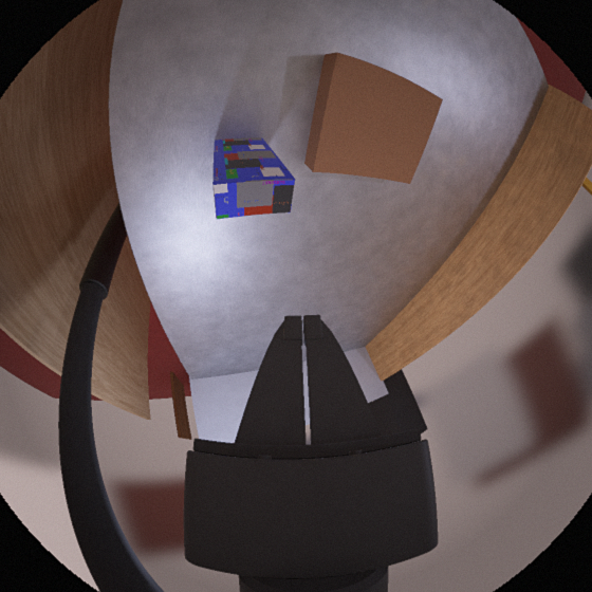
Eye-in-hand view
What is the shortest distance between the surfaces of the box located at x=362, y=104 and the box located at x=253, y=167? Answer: 86 millimeters
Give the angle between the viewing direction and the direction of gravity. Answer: 57 deg
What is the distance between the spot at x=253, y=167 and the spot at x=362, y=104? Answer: 238 millimeters
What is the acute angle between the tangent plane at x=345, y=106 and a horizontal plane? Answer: 0 deg
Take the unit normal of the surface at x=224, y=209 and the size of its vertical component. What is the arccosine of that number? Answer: 0 deg
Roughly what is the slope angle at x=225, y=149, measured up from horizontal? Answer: 90 deg
